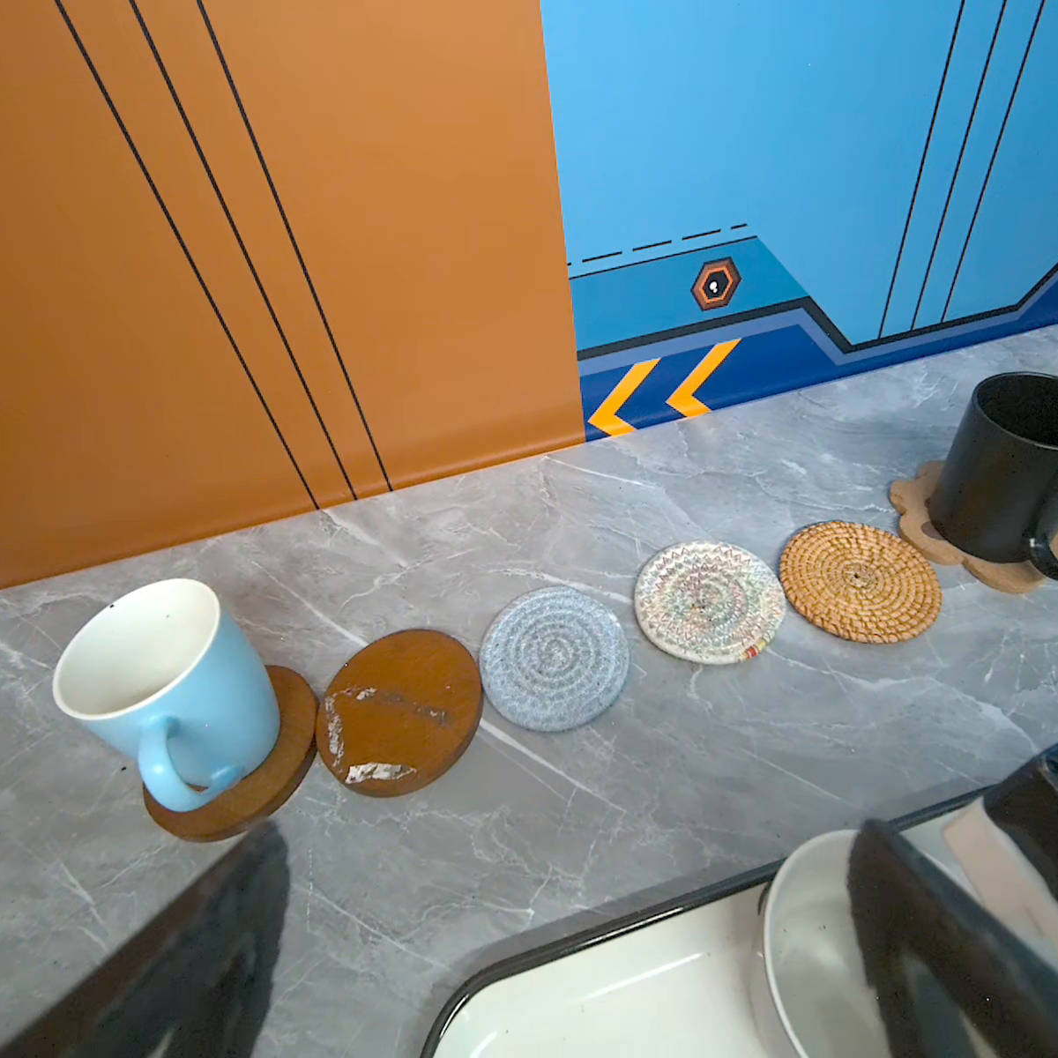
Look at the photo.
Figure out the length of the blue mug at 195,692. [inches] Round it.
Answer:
5 in.
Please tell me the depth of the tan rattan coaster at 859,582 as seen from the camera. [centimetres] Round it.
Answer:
43 cm.
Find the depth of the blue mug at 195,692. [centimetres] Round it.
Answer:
30 cm.
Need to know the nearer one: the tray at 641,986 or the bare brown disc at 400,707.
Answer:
The tray.
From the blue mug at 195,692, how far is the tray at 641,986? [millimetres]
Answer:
260 mm.
